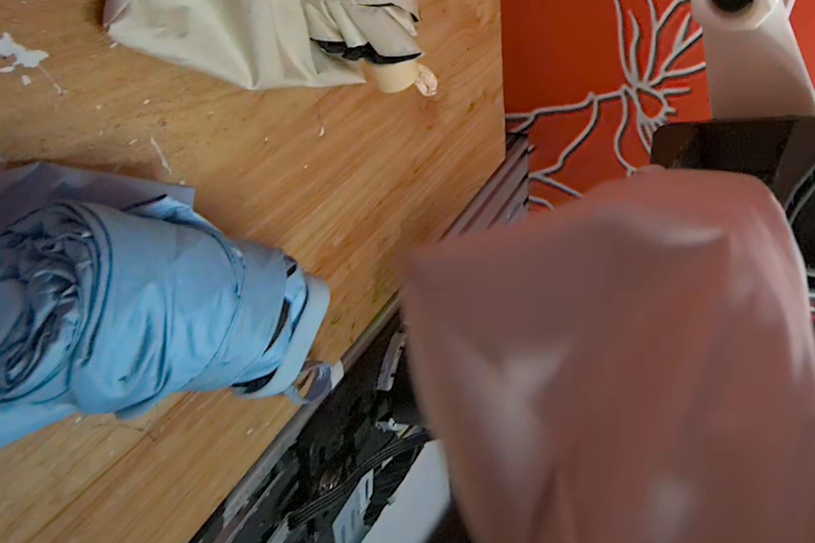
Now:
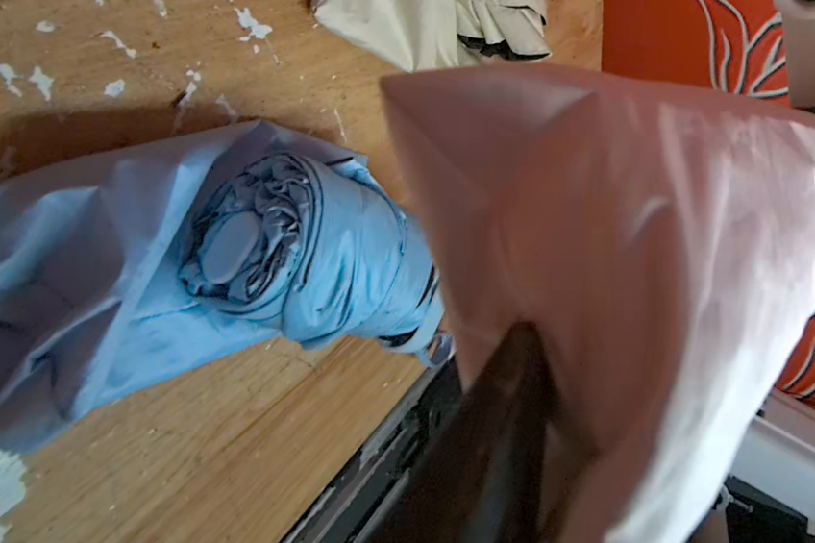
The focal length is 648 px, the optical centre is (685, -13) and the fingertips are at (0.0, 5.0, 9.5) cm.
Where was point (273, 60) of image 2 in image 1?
[53, 90]
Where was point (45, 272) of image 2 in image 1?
out of view
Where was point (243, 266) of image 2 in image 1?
[2, 347]
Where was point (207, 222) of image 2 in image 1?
out of view
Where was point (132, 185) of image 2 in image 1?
out of view
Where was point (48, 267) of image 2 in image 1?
out of view
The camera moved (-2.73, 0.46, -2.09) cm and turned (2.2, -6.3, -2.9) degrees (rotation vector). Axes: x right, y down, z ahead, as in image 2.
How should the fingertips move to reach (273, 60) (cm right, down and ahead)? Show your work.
In image 1: (53, 90)
Lens distortion: small
Corrected for the turn = (53, 90) rotated by (-2.2, 6.3, 2.9) degrees = (172, 77)
Disparity in x = 172 - 273 = -101 px
Pixels from centre = 172 - 685 = -513 px
Depth = (focal length * move right - pixels from centre * move ahead) / disparity = (648 * (-2.73) - (-513) * (-2.09)) / (-101) = (-1769.04 - 1072.17) / (-101) = -2841.21 / (-101) = 28.1 cm
Right of the camera ~ -17.9 cm
Down from the camera ~ 3.0 cm
From the fingertips = (right, down, depth) - fingertips = (-17.9, 3.0, 28.1) - (0.0, 5.0, 9.5) = (-17.9, -2.0, 18.6) cm
If I closed now, would that point be between the fingertips? no
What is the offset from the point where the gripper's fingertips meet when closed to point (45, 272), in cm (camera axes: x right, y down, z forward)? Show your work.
In image 1: out of view, so can't triangulate
Estimated depth ~ 18.5 cm
Right of the camera ~ -18.3 cm
Down from the camera ~ 7.7 cm
From the fingertips = (right, down, depth) - fingertips = (-18.3, 7.7, 18.5) - (0.0, 5.0, 9.5) = (-18.3, 2.7, 9.0) cm
If I closed now, would that point be between the fingertips? no
